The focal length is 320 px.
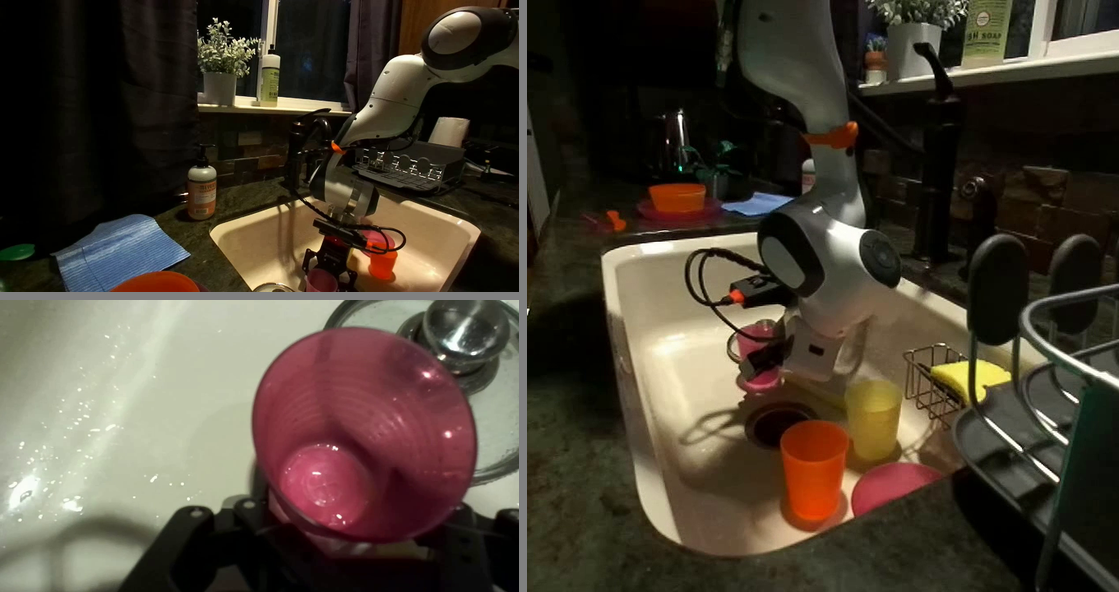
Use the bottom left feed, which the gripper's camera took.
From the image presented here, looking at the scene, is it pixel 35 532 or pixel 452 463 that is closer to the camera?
pixel 452 463

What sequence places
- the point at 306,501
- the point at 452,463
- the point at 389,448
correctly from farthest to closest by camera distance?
the point at 306,501 > the point at 389,448 > the point at 452,463

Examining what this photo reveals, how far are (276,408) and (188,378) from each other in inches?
3.84

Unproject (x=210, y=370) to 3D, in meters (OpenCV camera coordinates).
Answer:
(-0.032, -0.050, 0.216)

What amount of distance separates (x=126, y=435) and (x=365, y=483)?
142mm

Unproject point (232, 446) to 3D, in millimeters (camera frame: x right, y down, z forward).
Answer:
(-16, 0, 196)

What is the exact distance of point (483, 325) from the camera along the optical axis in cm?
16.6

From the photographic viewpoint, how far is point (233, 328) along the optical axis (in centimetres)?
23.0

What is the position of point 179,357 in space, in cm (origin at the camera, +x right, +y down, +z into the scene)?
(-5.3, -5.9, 21.9)

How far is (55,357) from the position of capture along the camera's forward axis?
0.20 meters

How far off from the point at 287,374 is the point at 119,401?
12.6cm

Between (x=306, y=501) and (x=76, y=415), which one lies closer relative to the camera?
(x=306, y=501)

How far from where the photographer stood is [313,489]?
0.581 ft

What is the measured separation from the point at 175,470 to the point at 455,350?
0.16m

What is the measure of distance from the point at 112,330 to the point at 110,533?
13.2 centimetres

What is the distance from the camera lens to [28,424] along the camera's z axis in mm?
191

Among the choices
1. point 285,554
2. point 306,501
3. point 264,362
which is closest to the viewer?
point 285,554

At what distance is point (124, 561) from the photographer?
0.17 m

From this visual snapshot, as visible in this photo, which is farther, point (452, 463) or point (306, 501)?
point (306, 501)

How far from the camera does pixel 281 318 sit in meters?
0.23

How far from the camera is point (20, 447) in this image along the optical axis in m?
0.19

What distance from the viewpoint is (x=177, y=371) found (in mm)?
215

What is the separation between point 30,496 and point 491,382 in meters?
0.28
